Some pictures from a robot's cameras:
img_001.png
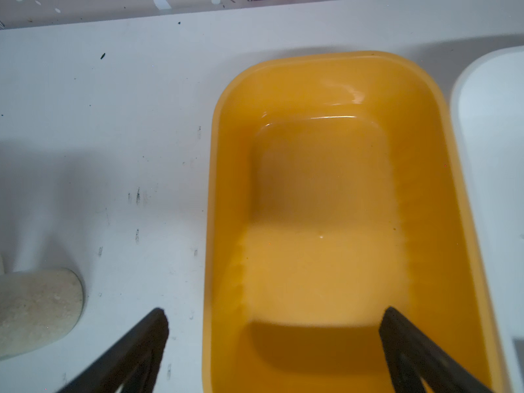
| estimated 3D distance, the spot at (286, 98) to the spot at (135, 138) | 16.9 cm |
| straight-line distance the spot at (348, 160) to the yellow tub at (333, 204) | 4.2 cm |
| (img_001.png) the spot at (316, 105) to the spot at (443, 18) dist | 17.7 cm |
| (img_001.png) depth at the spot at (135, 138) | 24.7 cm |
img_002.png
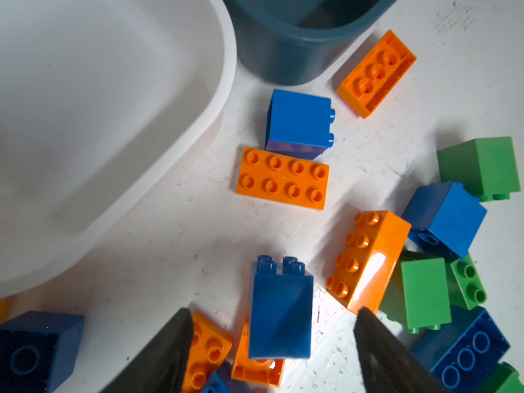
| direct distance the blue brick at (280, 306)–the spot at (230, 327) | 6.1 cm |
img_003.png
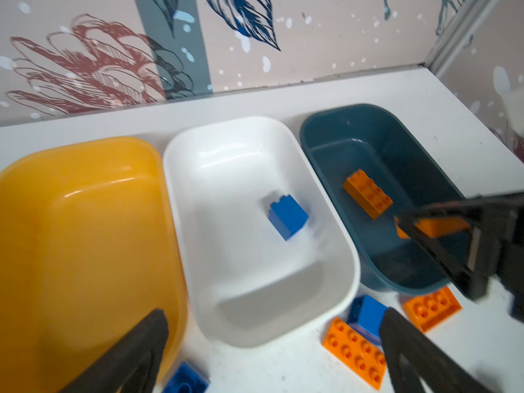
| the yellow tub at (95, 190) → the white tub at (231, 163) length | 18.0 cm |
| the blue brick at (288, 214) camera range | 27.0 cm |
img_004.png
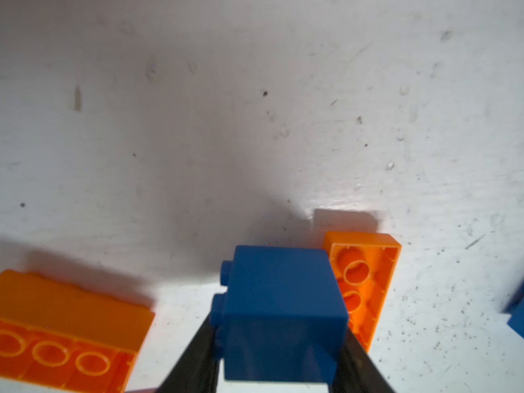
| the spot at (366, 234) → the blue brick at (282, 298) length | 5.4 cm |
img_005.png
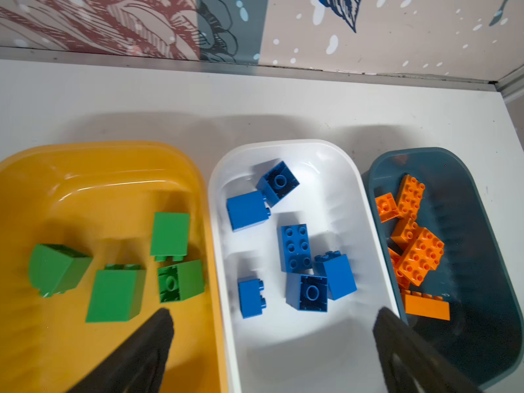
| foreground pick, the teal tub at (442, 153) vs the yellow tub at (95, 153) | The yellow tub |
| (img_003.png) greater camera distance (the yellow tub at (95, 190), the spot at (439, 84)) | The spot at (439, 84) |
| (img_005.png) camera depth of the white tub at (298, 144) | 23.3 cm |
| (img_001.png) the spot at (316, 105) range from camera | 20.2 cm |
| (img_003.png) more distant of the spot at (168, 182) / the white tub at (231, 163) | The white tub at (231, 163) |
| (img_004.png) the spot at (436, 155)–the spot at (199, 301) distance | 13.0 cm |
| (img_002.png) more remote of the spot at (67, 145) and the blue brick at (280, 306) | The spot at (67, 145) |
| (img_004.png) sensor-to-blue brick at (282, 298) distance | 7.6 cm |
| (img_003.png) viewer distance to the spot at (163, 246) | 27.3 cm |
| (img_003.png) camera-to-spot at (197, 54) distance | 38.7 cm |
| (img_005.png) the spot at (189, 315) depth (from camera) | 23.1 cm |
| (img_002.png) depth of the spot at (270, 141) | 13.7 cm |
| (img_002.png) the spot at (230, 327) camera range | 15.5 cm |
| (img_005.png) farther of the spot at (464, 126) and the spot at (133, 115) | The spot at (464, 126) |
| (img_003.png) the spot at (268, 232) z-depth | 29.0 cm |
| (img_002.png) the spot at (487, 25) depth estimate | 19.4 cm |
